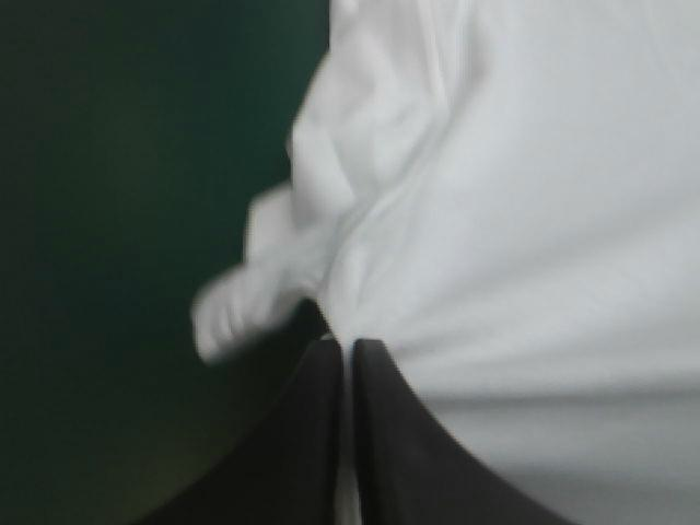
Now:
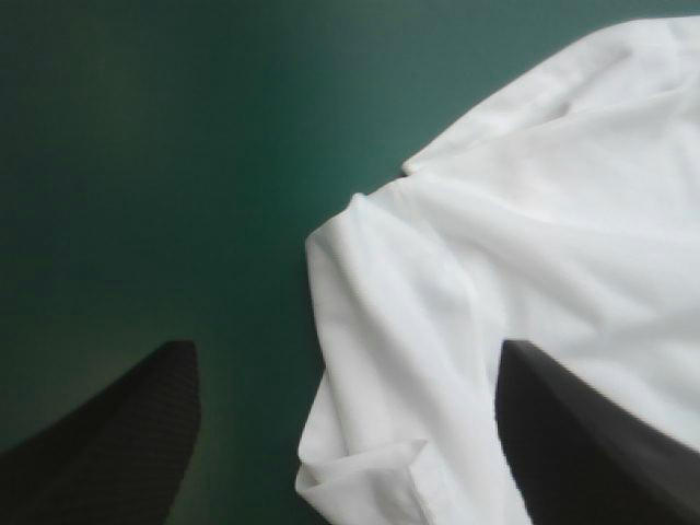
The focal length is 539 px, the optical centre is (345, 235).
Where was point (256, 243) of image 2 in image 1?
out of view
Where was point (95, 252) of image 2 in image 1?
out of view
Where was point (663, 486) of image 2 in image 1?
on the gripper
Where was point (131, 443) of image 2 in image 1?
on the gripper
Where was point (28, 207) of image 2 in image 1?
out of view
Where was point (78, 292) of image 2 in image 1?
out of view
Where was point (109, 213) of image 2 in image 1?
out of view
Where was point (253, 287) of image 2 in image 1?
out of view
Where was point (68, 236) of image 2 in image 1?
out of view
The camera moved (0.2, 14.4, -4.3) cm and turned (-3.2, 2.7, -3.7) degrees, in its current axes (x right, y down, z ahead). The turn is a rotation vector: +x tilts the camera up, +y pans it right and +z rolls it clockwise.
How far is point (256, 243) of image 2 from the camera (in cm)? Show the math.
Match in image 1: out of view, so can't triangulate
Estimated depth ≈ 27.9 cm
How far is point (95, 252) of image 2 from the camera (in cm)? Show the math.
Match in image 1: out of view, so can't triangulate
Estimated depth ≈ 28.2 cm
